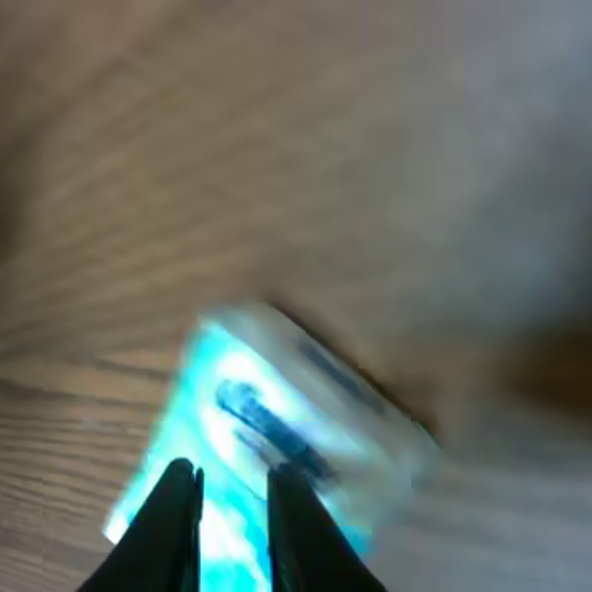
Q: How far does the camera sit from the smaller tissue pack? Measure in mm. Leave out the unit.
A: 104
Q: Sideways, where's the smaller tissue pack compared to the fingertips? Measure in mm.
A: right: 4
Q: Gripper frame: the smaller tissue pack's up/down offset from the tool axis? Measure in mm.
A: up: 8
